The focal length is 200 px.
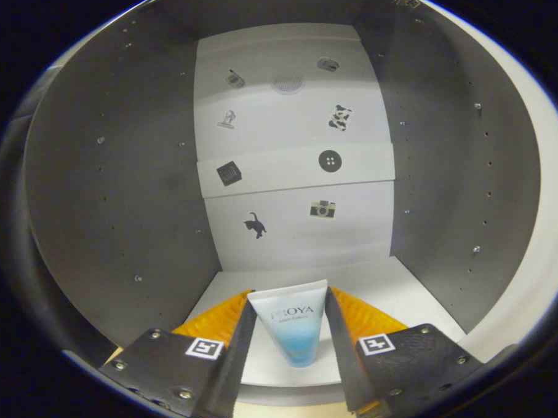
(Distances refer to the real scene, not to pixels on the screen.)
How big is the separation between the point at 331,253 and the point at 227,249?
18.8 centimetres

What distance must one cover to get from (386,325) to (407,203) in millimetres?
256

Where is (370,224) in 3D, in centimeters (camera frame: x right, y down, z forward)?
(16.1, 3.0, 32.9)

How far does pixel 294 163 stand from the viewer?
321mm

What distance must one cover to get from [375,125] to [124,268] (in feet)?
1.388

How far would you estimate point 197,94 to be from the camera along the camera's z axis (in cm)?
30.4

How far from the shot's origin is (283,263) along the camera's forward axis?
1.155 ft

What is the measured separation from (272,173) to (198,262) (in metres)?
0.203

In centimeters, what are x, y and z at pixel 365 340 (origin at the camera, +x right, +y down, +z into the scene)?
(3.6, 6.5, 6.3)

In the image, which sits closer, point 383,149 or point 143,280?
point 143,280

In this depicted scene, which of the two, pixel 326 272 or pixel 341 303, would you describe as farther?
pixel 326 272

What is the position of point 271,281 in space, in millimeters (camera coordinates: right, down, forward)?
(-14, 134, 305)

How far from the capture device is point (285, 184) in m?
0.328

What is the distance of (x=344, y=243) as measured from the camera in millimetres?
339

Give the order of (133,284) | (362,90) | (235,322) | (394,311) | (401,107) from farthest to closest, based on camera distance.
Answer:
1. (362,90)
2. (401,107)
3. (394,311)
4. (133,284)
5. (235,322)

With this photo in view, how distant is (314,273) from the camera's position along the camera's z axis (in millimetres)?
318

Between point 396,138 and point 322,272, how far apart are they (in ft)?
0.938

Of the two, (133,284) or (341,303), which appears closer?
(341,303)

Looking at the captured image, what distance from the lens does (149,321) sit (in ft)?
0.484

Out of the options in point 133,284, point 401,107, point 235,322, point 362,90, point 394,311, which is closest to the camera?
point 235,322

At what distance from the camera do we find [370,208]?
325 millimetres

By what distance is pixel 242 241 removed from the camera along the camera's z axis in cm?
35.1

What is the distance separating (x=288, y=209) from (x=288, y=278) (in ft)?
0.429
